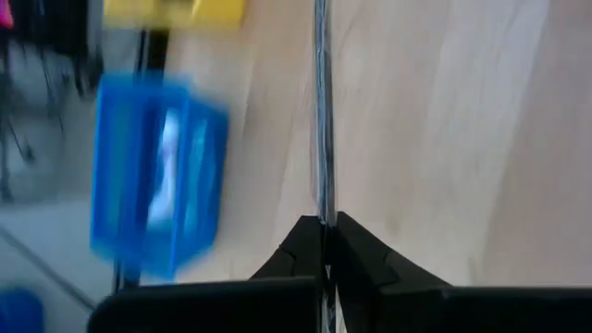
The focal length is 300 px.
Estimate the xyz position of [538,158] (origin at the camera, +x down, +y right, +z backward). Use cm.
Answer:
(-0.6, 12.5, -15.4)

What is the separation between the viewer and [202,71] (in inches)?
10.28

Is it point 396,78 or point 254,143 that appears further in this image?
point 254,143

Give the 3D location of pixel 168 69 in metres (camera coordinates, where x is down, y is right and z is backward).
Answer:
(-0.095, -0.122, -0.281)

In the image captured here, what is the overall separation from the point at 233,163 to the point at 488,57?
0.621 feet

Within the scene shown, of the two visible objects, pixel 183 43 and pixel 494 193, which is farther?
pixel 183 43

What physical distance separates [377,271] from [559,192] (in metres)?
0.146

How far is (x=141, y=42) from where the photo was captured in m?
0.298

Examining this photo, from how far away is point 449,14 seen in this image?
171 millimetres

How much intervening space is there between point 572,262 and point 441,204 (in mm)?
65

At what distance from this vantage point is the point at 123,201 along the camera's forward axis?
0.941ft

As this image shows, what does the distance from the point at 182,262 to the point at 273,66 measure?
170 millimetres

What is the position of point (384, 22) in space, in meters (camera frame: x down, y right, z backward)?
(-0.093, 0.054, -0.188)

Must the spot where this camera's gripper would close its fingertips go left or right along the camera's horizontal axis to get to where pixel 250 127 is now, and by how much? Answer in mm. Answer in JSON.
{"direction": "left", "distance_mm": 49}

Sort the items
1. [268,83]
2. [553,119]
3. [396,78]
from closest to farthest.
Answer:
[553,119] → [396,78] → [268,83]

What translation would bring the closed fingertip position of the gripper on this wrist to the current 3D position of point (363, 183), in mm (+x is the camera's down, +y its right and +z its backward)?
(-10, 33, -89)

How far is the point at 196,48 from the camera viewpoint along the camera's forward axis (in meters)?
0.263

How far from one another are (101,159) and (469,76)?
0.292m

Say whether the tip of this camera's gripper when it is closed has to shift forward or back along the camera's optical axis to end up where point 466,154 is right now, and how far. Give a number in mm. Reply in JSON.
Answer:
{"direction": "forward", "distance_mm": 60}

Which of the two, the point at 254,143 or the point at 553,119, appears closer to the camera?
the point at 553,119

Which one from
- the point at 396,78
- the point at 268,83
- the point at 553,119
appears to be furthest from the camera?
the point at 268,83

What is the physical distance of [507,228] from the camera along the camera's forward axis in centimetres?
16.2

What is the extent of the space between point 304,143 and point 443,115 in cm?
9.2

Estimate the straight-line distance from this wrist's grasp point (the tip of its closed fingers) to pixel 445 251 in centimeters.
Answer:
10.7

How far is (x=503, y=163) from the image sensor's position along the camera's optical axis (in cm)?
16.2

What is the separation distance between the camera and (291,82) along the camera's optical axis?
22.1 centimetres

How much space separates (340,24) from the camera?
7.91 inches
